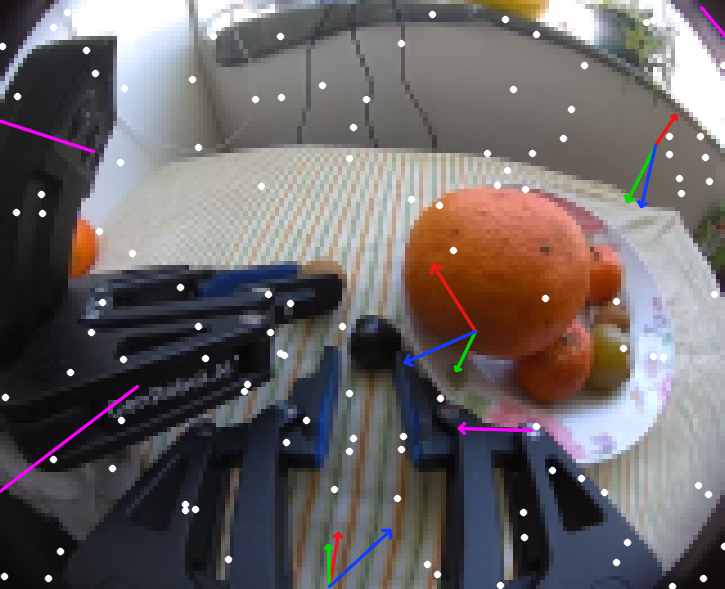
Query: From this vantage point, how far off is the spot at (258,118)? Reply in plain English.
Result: 15.5 in from the camera.
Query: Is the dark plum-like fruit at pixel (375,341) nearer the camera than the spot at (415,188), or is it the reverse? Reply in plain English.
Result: Going with the dark plum-like fruit at pixel (375,341).
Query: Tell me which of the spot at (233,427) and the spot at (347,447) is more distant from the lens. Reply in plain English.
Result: That would be the spot at (347,447).
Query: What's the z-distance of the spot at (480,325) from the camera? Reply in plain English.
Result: Roughly 3.0 in.
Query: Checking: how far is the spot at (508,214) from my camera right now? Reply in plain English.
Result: 2.9 in from the camera.
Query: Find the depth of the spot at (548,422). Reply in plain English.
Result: 3.3 in.
